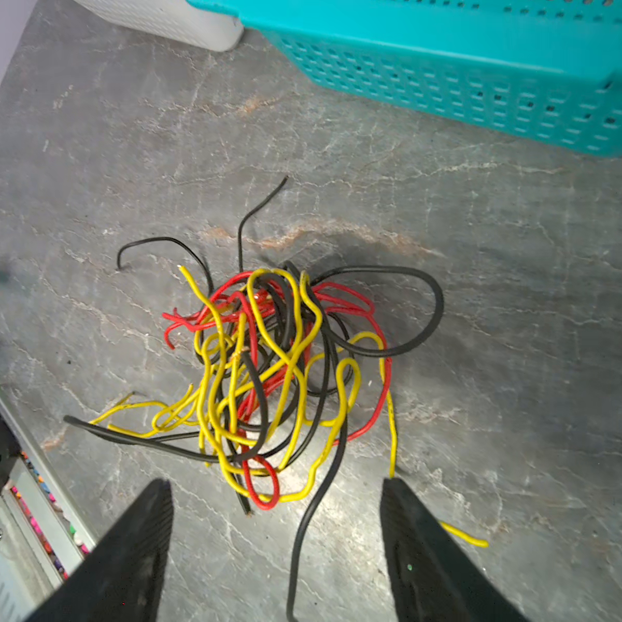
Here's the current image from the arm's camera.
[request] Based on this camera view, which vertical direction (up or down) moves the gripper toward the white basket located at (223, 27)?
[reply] up
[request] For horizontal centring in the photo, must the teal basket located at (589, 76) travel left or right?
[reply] left
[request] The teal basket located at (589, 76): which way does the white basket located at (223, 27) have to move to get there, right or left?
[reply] right
